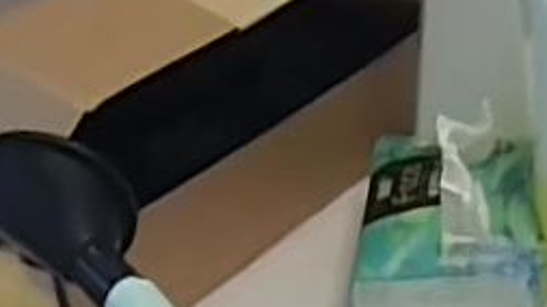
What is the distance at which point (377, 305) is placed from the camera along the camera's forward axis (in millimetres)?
630

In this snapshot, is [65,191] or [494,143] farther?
[494,143]

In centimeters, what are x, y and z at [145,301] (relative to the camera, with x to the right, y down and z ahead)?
(-4.6, 5.4, 43.6)

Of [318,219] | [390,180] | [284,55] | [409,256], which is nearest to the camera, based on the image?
[409,256]

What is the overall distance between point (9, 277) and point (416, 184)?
289 mm

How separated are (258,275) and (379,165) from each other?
9.9 cm

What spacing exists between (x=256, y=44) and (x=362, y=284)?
33.1 cm

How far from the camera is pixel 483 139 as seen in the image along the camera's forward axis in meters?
0.678

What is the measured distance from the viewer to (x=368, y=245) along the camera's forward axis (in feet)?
2.100

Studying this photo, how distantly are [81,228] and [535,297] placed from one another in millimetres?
267

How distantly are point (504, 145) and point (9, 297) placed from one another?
0.369 m

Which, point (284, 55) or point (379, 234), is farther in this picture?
point (284, 55)

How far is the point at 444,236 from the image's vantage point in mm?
622

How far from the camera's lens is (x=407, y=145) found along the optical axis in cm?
72.2

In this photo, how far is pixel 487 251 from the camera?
614mm

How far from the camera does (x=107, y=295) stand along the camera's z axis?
0.442 m

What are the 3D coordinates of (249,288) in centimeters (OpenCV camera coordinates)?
(-1.4, 8.0, 70.7)

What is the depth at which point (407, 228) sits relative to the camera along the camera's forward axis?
2.088 ft

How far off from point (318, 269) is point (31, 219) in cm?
29.1

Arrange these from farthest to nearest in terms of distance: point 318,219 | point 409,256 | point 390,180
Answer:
1. point 318,219
2. point 390,180
3. point 409,256

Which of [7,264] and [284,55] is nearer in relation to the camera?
[7,264]

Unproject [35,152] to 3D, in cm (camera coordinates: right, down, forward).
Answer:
(-9.2, 0.0, 46.8)

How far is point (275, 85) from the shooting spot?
94.4 cm
